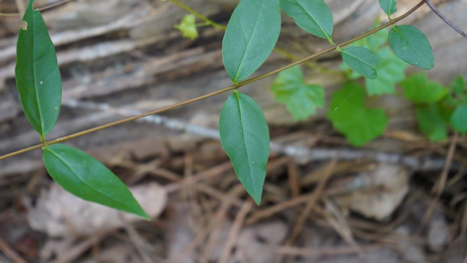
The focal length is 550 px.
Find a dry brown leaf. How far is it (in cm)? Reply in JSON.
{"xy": [378, 192], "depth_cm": 27.7}
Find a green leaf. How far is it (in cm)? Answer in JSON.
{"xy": [37, 72], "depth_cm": 17.8}
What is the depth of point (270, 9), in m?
0.177
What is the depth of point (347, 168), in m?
0.283
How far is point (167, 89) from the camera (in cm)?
26.6
